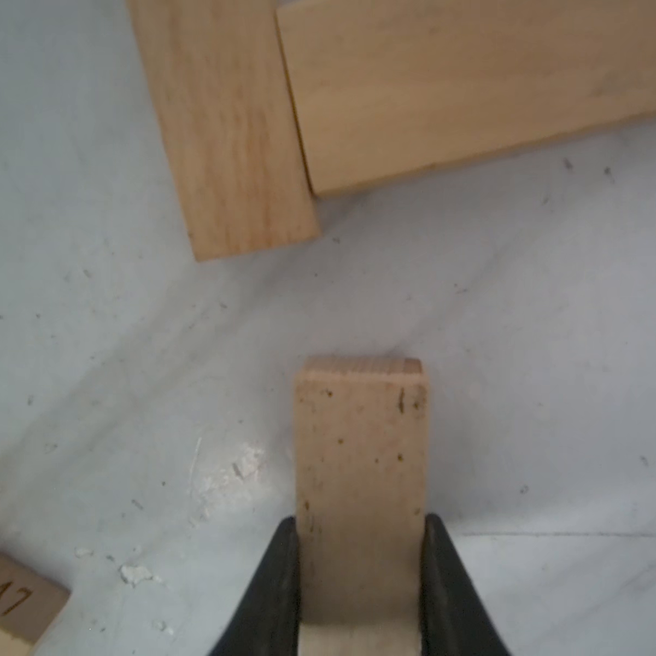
In the eye-in-hand camera, how far vertically is the loose block near (6, 603) from the gripper's approach line? (in cm)
=> down 1.4
Identify whether the loose block near (6, 603) is left or right of the gripper in the image.
=> left
